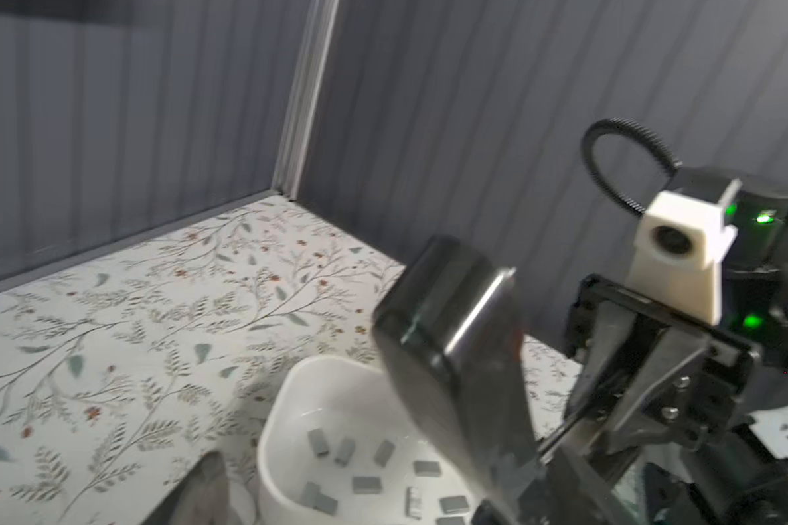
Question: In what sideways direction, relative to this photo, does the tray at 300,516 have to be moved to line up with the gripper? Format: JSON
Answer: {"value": "right"}

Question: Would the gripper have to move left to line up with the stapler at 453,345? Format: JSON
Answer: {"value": false}

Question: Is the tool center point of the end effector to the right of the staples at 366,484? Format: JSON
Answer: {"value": true}

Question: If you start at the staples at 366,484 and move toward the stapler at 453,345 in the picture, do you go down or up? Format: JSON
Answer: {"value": "up"}

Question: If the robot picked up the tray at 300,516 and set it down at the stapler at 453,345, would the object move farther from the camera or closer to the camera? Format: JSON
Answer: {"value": "closer"}

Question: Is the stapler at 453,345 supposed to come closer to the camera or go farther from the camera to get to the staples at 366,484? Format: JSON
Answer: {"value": "farther"}

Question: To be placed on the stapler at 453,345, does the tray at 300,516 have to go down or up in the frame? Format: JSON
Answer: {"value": "up"}

